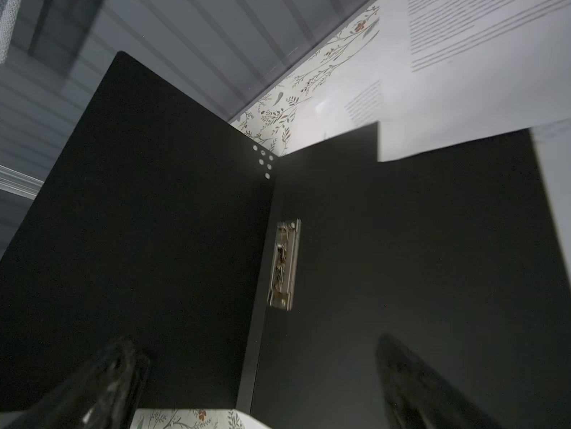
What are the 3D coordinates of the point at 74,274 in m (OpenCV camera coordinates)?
(-0.166, 0.044, 0.173)

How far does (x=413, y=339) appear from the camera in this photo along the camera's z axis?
19.8 centimetres

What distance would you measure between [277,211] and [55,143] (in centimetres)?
63.5

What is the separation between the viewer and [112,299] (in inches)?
7.46

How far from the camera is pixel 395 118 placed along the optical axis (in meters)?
0.27

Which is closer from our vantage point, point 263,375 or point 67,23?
point 263,375

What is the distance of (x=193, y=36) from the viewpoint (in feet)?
1.33

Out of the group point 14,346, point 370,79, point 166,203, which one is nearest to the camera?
point 14,346

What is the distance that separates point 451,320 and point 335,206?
0.14 meters

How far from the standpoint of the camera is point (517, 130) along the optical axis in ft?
0.67

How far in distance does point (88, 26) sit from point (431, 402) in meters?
0.59

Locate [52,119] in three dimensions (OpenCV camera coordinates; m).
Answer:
(-0.540, -0.206, 0.496)

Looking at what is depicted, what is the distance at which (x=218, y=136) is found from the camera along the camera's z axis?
0.29 metres

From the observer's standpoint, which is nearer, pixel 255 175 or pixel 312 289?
pixel 312 289

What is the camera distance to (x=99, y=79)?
0.44 m

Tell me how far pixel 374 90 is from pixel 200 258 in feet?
0.92

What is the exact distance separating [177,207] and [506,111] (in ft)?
0.97

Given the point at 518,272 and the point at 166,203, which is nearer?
the point at 518,272

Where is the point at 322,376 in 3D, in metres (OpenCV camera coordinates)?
(0.032, 0.137, 0.228)

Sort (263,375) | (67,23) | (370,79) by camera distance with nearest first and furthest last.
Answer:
1. (263,375)
2. (370,79)
3. (67,23)

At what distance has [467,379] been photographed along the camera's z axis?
17.5cm

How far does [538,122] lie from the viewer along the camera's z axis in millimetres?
197

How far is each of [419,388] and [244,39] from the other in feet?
1.64
